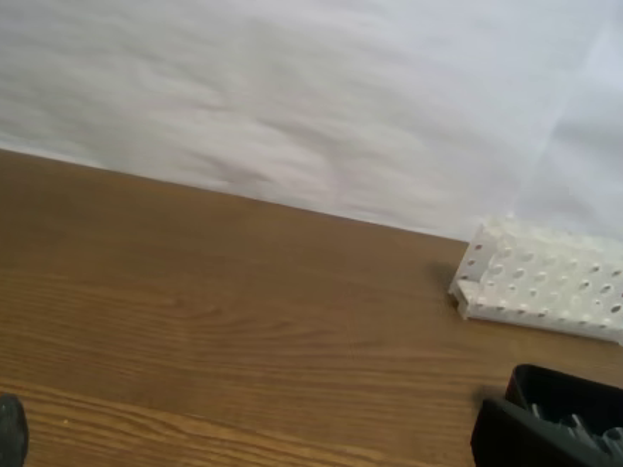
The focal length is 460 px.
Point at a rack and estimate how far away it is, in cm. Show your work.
Pixel: (558, 278)
Edge pixels: (553, 330), (570, 234)
Size in pixels = sqrt((570 - 553)**2 + (330 - 234)**2) = 97 px
Physical size ~ 9.9 cm
Distance from the camera = focal length * physical size / size in pixels = 460 * 9.9 / 97 = 46.9 cm
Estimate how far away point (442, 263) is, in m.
0.56
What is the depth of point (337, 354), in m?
0.39
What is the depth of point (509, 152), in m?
0.57
